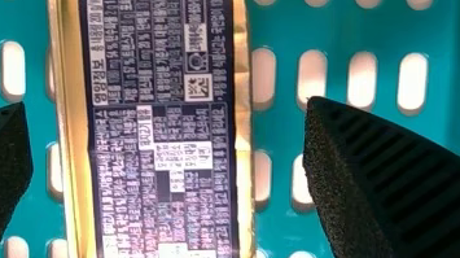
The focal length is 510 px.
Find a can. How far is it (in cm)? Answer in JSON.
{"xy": [150, 43], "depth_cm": 13.0}
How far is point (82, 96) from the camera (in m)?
0.13
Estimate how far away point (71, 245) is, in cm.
13.8
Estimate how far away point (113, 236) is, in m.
0.14
